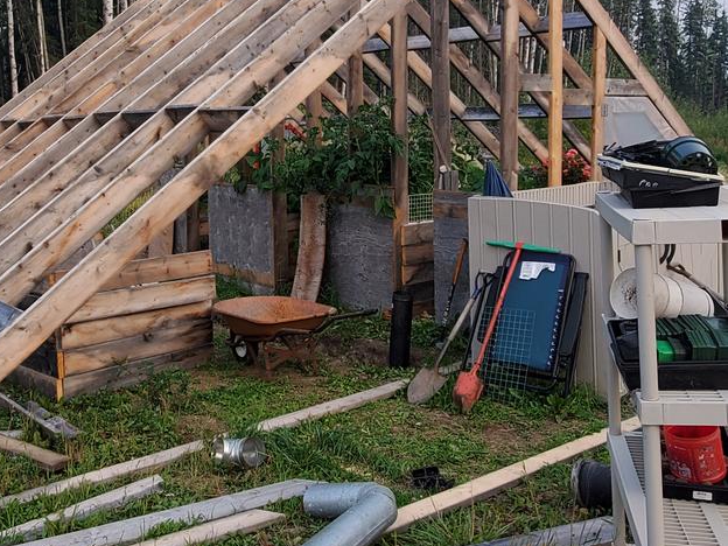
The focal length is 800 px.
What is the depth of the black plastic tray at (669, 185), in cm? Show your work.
Edges: (599, 162), (724, 182)
Real size ≈ 39.2 cm
Size in the image = √((724 − 599)² + (182 − 162)²) = 127 px
Distance = focal length × real size / size in the image = 800 × 39.2 / 127 = 246.9 cm
